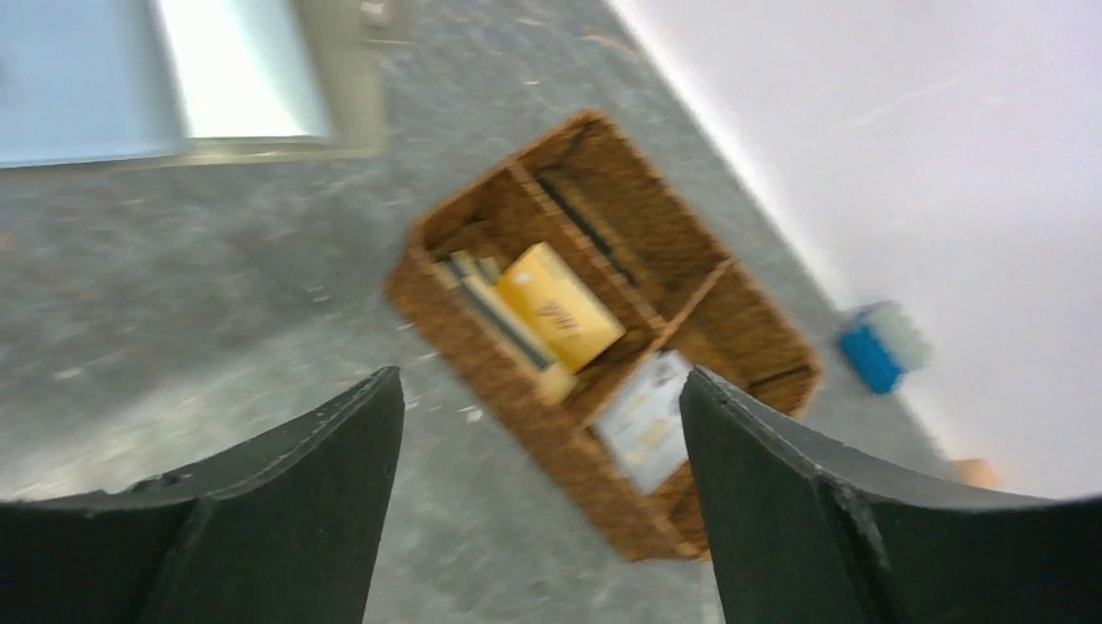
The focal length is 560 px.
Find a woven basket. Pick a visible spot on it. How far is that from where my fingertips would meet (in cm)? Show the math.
Where the fingertips would meet: pixel (542, 377), depth: about 15.0 cm
Woven basket: pixel (667, 280), depth: about 46.8 cm
Forward = object depth - fingertip depth = 46.8 - 15.0 = 31.8 cm
Right of the fingertips: about 10.1 cm
Down from the fingertips: about -4.5 cm
Distance = sqrt(forward^2 + right^2 + down^2) = sqrt(31.8^2 + 10.1^2 + (-4.5)^2) = 33.7 cm
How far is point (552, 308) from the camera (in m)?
0.395
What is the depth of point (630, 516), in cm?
33.3
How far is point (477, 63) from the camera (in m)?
0.481
